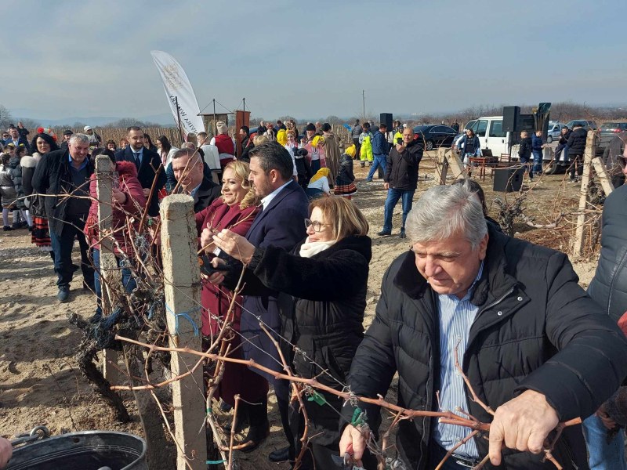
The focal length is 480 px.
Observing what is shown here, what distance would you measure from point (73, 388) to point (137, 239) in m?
2.01

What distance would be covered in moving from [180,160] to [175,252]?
1.88 metres

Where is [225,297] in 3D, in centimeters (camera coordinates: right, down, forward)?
(-54, 38, 290)

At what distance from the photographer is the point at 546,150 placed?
17.0 m

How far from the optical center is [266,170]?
2.81 metres

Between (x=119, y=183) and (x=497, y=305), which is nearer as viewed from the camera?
(x=497, y=305)

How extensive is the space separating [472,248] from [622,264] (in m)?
0.96

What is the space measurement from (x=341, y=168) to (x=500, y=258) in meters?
8.04

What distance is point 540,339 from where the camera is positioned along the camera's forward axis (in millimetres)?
1484

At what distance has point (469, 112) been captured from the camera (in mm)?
75688

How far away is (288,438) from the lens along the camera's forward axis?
2.92 m

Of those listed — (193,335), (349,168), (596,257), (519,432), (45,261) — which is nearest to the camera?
(519,432)

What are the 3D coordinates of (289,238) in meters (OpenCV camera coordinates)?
(-0.14, 0.02, 2.69)

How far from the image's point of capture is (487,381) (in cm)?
155

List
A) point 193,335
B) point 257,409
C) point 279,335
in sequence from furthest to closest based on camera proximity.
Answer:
point 257,409 > point 279,335 > point 193,335

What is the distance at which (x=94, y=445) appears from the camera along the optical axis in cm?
207

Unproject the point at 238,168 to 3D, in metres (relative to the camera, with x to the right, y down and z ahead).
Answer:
(-0.48, -0.43, 3.04)

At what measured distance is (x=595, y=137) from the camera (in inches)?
247

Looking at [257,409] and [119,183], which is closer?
[257,409]

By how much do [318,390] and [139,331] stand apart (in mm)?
1101

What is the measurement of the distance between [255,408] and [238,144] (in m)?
8.92

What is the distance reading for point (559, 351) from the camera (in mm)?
1305

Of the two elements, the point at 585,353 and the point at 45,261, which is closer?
the point at 585,353
